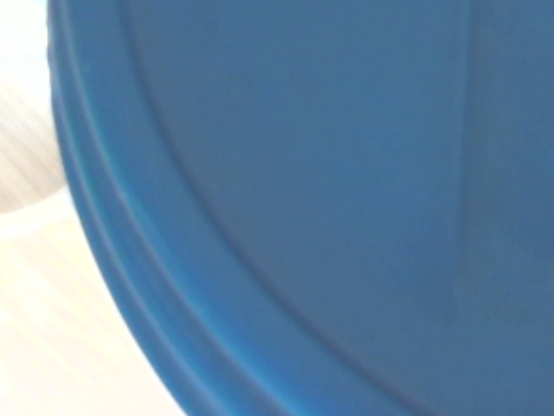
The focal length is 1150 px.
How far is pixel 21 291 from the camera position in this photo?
0.382 m

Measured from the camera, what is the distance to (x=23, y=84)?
34.1cm

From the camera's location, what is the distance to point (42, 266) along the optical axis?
14.90 inches

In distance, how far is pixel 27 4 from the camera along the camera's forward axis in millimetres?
327
